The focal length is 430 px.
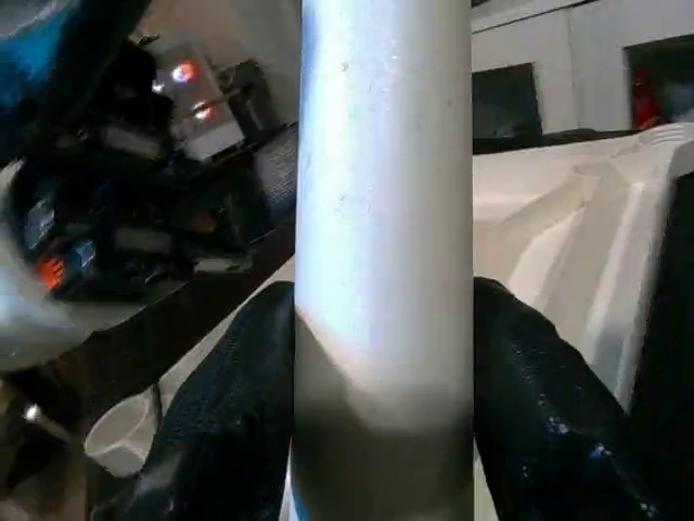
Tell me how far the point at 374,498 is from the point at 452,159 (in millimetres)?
65

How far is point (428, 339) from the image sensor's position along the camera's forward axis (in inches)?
3.11

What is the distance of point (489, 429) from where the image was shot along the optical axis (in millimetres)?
77

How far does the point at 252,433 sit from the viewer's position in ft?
0.22

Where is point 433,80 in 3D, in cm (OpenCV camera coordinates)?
(1.7, -3.7, 8.5)

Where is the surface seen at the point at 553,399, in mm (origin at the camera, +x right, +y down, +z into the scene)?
(30, 19, 64)

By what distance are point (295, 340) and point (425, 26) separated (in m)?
0.07

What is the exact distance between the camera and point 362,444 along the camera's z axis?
7.8cm

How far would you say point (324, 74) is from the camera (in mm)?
90

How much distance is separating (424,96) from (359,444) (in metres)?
0.07

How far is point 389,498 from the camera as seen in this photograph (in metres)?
0.08

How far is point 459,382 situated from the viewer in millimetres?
81

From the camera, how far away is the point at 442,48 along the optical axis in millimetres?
87

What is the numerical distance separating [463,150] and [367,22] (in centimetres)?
3.2

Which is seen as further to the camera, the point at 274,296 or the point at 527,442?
the point at 274,296
